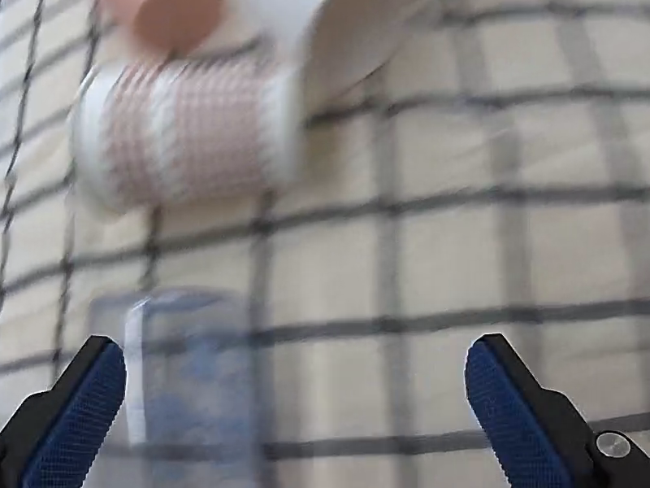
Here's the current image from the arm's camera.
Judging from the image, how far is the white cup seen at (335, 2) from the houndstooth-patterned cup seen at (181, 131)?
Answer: 7.9 cm
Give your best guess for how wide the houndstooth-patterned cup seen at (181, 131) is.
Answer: 6.0 cm
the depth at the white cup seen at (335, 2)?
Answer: 18.6 cm
